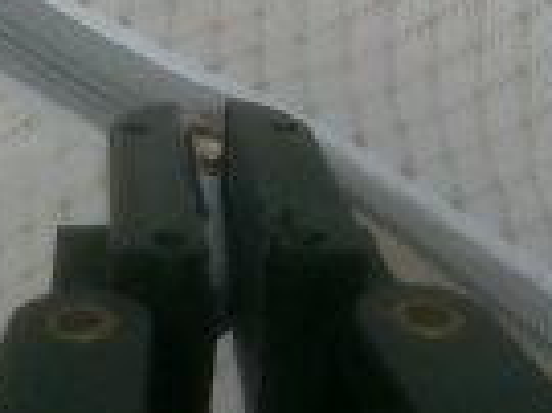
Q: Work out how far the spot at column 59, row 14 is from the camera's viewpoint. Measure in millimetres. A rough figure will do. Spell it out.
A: One hundred sixty-three millimetres.
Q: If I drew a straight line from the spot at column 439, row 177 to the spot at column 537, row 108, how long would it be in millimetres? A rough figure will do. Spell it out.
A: Twenty-one millimetres.
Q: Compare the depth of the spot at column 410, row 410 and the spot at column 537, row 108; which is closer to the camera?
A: The spot at column 410, row 410.
